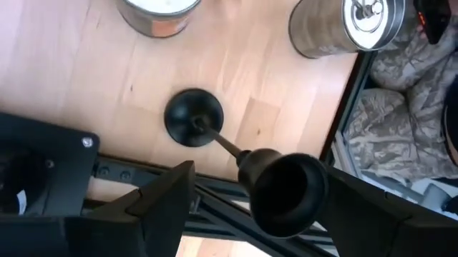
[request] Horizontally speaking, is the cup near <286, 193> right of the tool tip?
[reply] Yes.
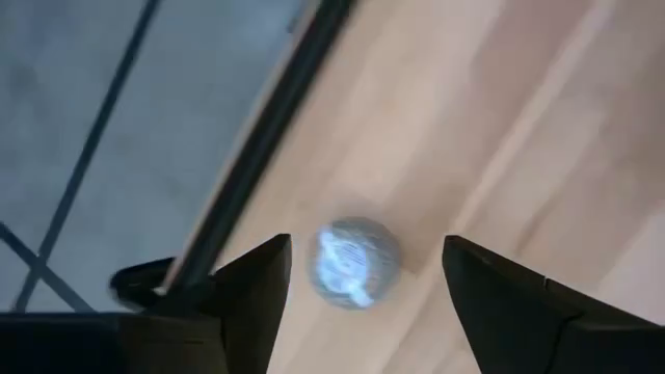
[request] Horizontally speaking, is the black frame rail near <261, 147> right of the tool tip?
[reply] No.
